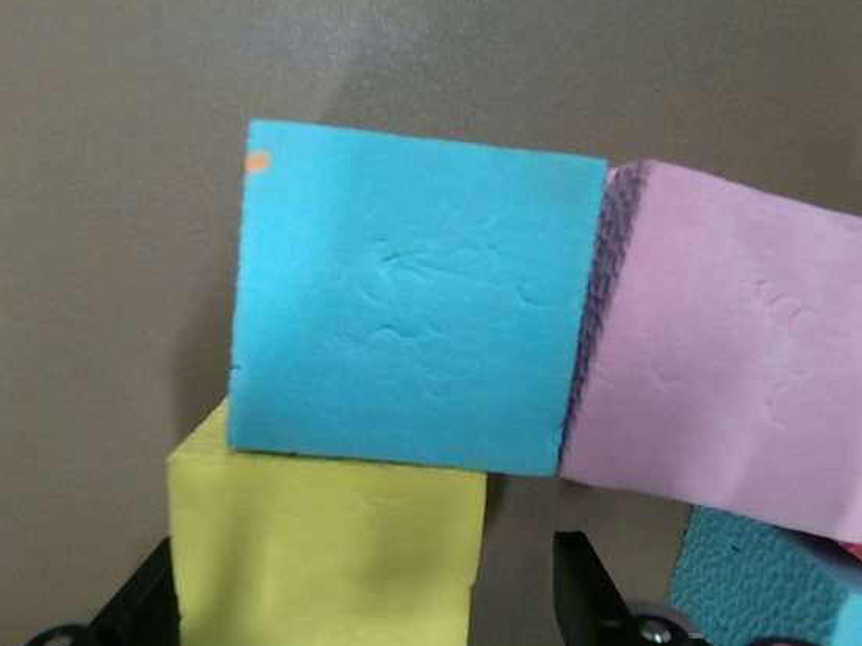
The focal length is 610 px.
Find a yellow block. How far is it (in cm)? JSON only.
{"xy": [324, 571], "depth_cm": 11.1}
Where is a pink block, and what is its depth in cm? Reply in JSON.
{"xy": [745, 387], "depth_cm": 10.6}
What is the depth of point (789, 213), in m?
0.101
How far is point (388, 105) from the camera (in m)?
0.157
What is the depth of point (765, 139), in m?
0.161
